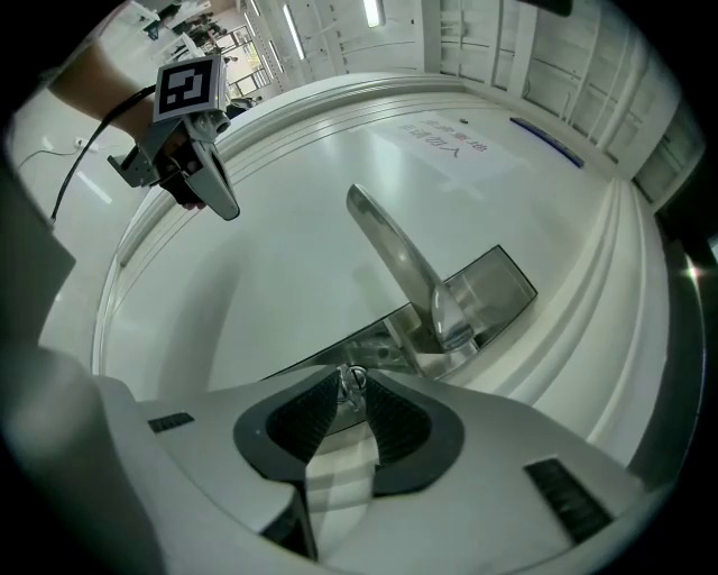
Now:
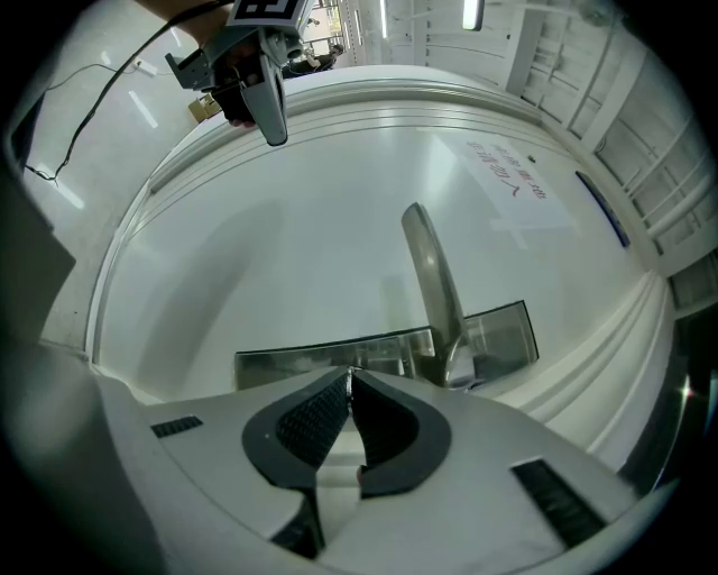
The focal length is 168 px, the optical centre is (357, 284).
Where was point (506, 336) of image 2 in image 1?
[495, 281]
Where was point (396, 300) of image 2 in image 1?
[372, 286]
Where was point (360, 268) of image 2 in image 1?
[330, 269]
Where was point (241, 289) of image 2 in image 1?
[227, 325]
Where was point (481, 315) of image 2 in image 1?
[462, 272]
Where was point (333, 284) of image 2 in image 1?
[309, 291]
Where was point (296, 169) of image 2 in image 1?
[250, 201]
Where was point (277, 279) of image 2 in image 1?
[257, 304]
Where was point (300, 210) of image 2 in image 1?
[262, 236]
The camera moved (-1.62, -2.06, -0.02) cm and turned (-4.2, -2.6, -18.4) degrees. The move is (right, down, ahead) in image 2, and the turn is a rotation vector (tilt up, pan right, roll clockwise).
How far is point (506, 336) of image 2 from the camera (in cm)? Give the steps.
Match in image 1: (495, 281)
Lens distortion: too large to triangulate
Depth ≈ 13.8 cm
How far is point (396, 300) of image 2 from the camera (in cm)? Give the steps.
Match in image 1: (372, 286)
Lens distortion: small
With the camera's turn undone = (372, 286) rotated by (4.2, 2.6, 18.4) degrees = (380, 280)
Parallax in y = 280 - 300 = -20 px
Pixels from centre = 280 - 284 = -4 px
Depth = (focal length · move down - pixels from centre · move ahead) / parallax = (168 · (-2.06) - (-4) · (-0.02)) / (-20) = (-346.08 - 0.08) / (-20) = -346.16 / (-20) = 17.3 cm
